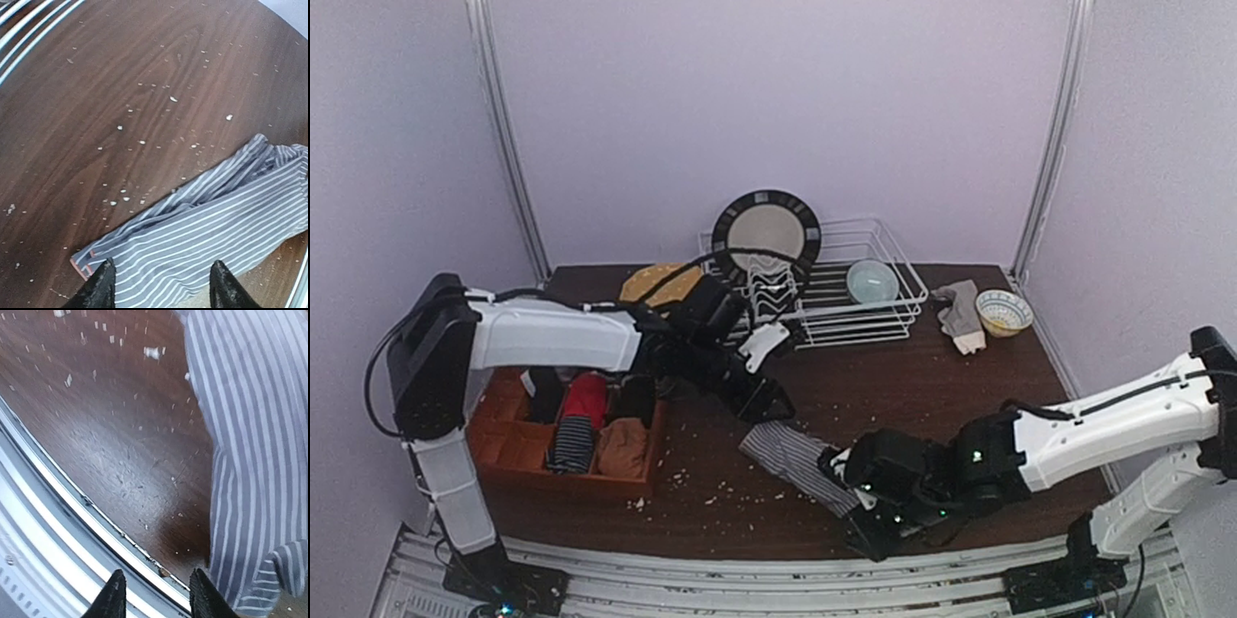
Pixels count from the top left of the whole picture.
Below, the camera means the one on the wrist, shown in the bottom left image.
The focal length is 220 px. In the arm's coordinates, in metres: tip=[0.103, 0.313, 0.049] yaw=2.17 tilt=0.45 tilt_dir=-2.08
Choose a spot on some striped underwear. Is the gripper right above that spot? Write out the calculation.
Striped underwear: at (266, 437)
Spot straight below the gripper: (171, 546)
Gap right in the image ~ 0.055 m
Gap up in the image ~ 0.066 m
Image right, in the arm's axes = (cos(yaw), sin(yaw)) = (cos(2.17), sin(2.17)) = (-0.564, 0.826)
Image up, in the arm's axes = (-sin(yaw), cos(yaw)) = (-0.826, -0.564)
Move = gap right * image right + gap up * image up = 0.055 * (-0.564, 0.826) + 0.066 * (-0.826, -0.564) = (-0.086, 0.008) m
New position = tip + move = (0.103, 0.313) + (-0.086, 0.008) = (0.017, 0.321) m
Length of the move = sqrt((-0.086)**2 + 0.008**2) = 0.086 m
Lined up (within 0.02 m)? 0.086 >= 0.02, so no
